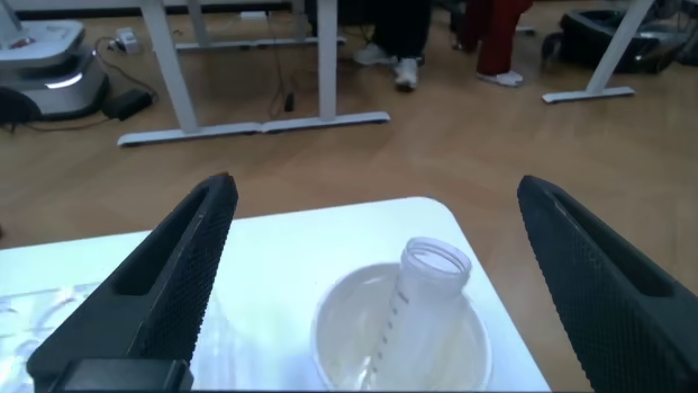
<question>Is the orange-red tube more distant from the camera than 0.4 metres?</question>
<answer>Not found.</answer>
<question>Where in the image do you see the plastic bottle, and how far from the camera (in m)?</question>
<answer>column 400, row 332, 0.17 metres</answer>
